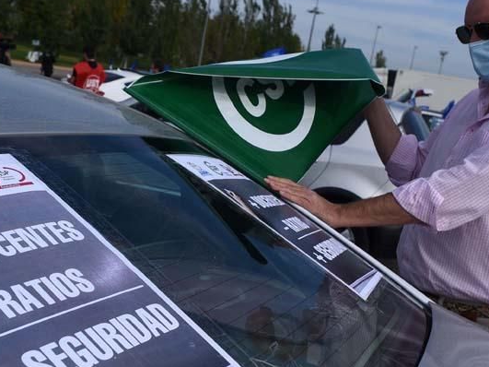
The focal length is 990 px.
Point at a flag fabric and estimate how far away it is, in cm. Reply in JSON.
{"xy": [266, 106], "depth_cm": 190.9}
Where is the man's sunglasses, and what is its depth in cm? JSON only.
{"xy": [483, 29], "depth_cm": 183.0}
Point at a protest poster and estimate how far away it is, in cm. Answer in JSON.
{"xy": [18, 309], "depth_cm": 113.2}
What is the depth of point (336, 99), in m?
1.991
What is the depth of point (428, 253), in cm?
192.6
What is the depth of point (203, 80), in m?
1.814
